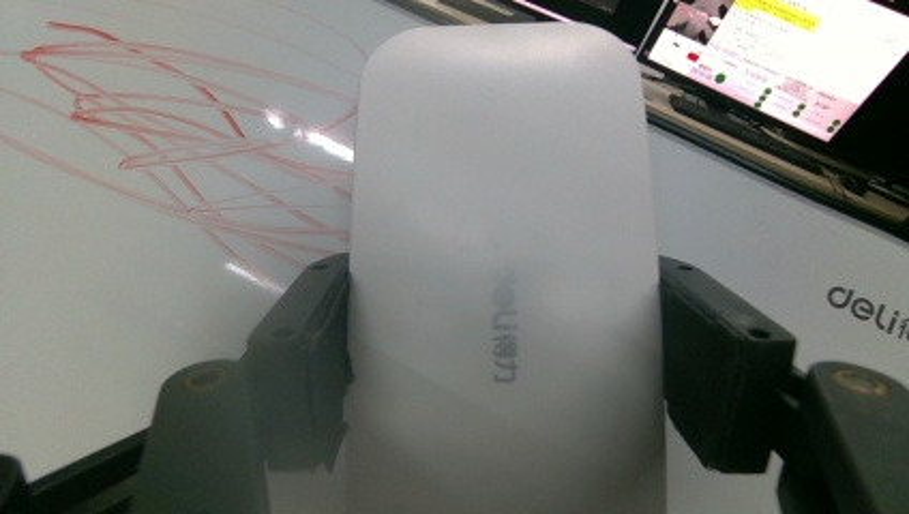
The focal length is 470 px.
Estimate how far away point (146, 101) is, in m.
0.131
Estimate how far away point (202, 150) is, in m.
0.129
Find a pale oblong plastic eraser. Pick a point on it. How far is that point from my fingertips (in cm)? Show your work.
Where the fingertips would meet: at (490, 283), depth ≈ 11.2 cm
Pale oblong plastic eraser: at (507, 401), depth ≈ 8.5 cm
Ahead = object depth - fingertip depth = 8.5 - 11.2 = -2.7 cm
Right of the fingertips ≈ 0.1 cm
Down from the fingertips ≈ 2.0 cm
Total distance = √(ahead² + right² + down²) = √((-2.7)² + 0.1² + 2.0²) = 3.4 cm
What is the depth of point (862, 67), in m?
1.242
